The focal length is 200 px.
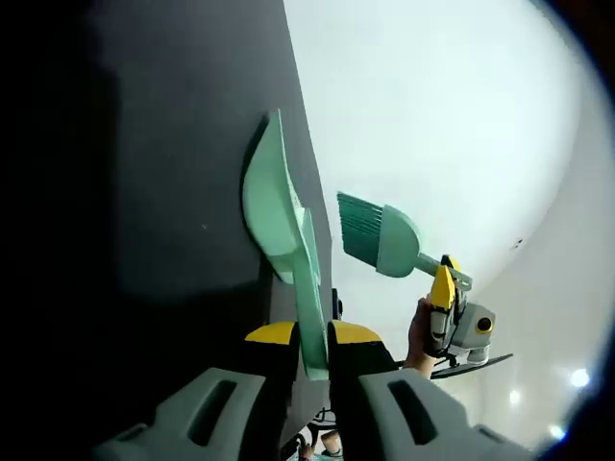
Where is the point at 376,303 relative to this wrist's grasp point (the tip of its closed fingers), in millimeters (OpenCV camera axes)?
(530, 544, 1415)

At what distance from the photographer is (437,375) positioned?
0.546 meters

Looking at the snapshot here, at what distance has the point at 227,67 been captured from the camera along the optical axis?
90 millimetres

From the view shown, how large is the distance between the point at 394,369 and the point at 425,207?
886 millimetres

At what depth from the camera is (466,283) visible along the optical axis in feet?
0.622

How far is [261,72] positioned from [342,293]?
4.560 feet

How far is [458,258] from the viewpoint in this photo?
43.69 inches

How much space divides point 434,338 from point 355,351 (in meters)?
0.236

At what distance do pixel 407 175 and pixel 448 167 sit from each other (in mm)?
180

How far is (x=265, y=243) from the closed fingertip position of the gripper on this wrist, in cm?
5.1

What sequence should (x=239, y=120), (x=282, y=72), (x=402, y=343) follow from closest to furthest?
(x=239, y=120) < (x=282, y=72) < (x=402, y=343)

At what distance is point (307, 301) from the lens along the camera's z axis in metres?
0.115

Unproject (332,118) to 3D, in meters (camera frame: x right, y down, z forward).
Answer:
(0.063, -0.340, 0.544)

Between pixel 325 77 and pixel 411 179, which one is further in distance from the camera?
pixel 411 179

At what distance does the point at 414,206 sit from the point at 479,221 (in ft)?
1.598

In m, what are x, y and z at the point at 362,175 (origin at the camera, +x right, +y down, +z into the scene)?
(0.183, -0.202, 0.698)

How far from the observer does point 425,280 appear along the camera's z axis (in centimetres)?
127.3

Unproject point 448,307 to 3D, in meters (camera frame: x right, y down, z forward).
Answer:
(0.165, 0.092, 0.193)

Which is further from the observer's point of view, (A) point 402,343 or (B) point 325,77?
(A) point 402,343

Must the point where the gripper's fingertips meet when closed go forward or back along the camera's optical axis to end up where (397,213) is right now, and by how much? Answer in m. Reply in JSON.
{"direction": "forward", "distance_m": 0.077}

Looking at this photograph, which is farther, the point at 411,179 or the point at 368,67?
the point at 411,179

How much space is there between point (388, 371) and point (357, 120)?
2.068 feet

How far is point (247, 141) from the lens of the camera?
0.437ft

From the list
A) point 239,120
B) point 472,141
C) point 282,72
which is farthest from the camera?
point 472,141

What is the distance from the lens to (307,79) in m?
0.449

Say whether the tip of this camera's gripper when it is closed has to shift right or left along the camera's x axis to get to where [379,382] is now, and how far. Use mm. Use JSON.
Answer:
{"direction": "right", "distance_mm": 25}

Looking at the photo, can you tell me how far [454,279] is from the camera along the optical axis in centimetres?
19.9
